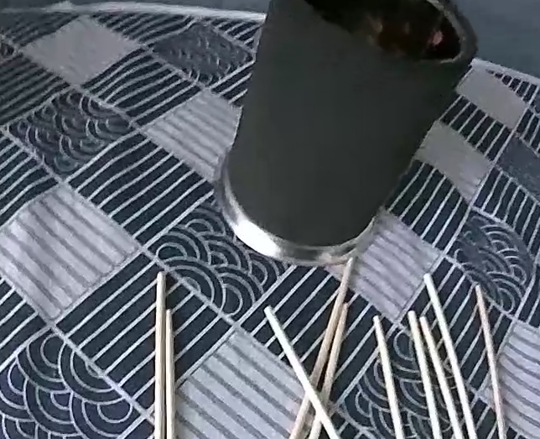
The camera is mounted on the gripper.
From where the picture was taken, the point at (284,347) is about 293 mm away.
For the point at (116,15) versus the point at (392,70), the deeper object is the point at (116,15).
The distance between the lens and the point at (186,269) is 317 mm.
Comparing the point at (240,212) with the point at (215,91), the object at greater depth is the point at (215,91).
The point at (284,347) lies at a distance from the point at (438,149) of about 253 mm.
The 3D distance between the point at (215,91) and the point at (392,70) comes to 225 mm.
